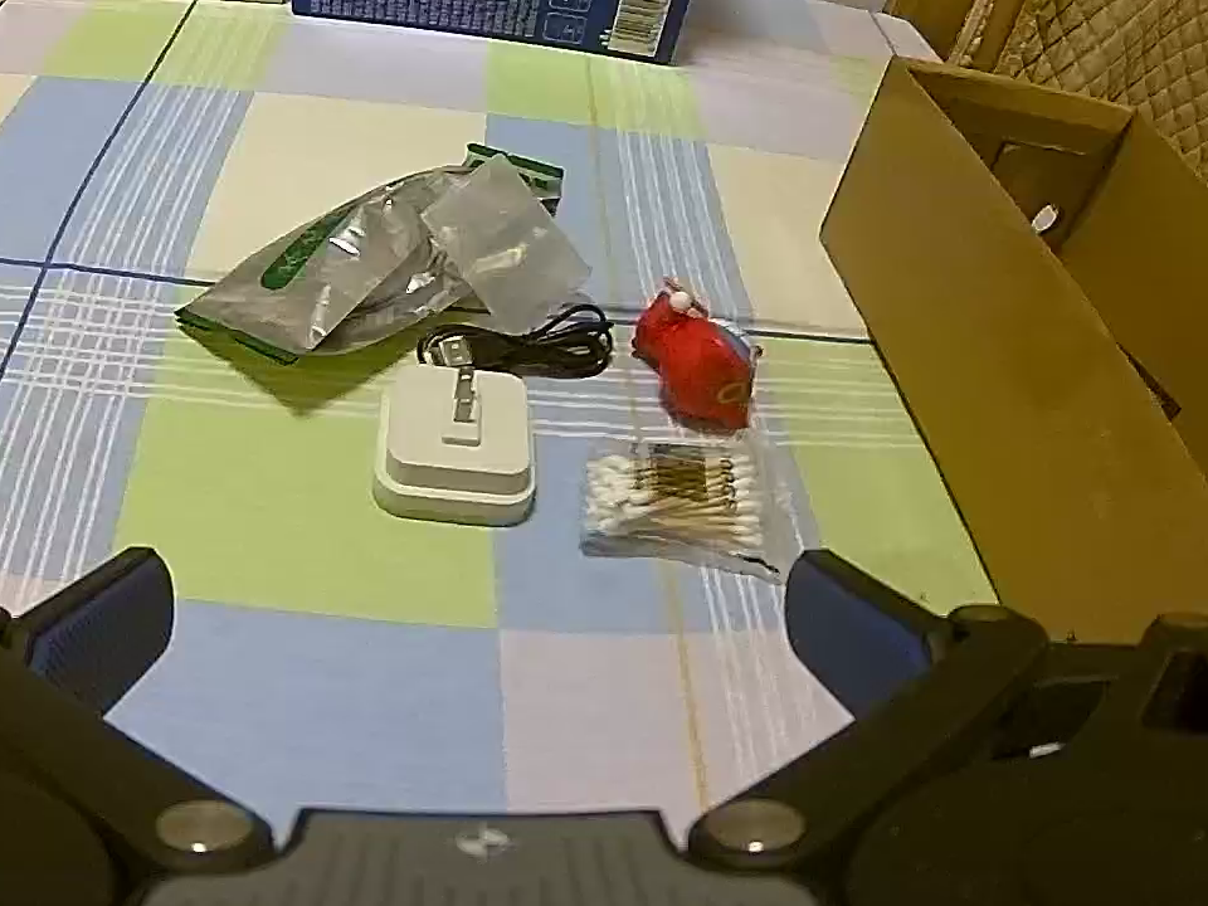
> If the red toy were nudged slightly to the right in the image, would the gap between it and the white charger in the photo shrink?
no
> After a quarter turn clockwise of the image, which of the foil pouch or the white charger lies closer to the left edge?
the white charger
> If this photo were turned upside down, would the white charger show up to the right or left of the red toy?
right
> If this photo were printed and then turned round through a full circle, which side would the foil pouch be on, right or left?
left
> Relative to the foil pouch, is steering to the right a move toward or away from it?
away from
